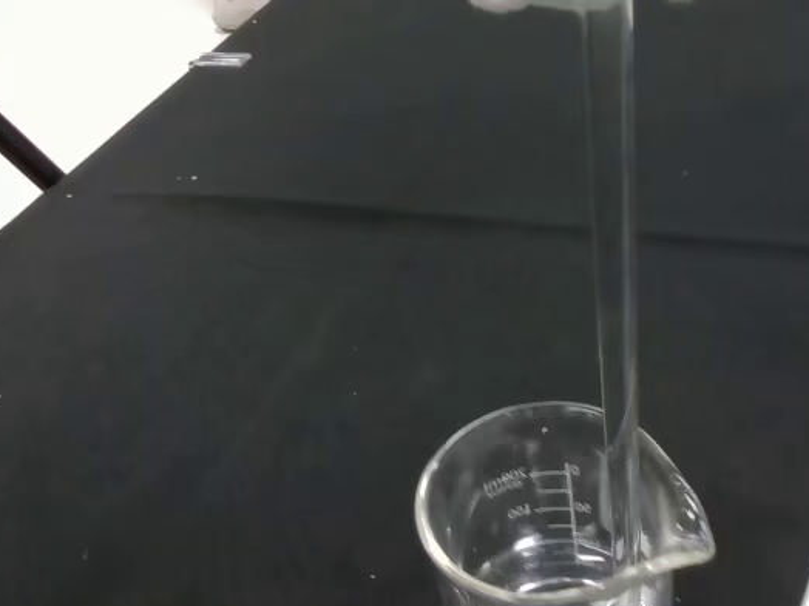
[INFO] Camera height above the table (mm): 283
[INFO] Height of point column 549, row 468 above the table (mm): 73
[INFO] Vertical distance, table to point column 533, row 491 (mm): 64
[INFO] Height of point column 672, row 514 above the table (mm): 86
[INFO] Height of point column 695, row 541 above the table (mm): 89
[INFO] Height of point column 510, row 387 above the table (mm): 0
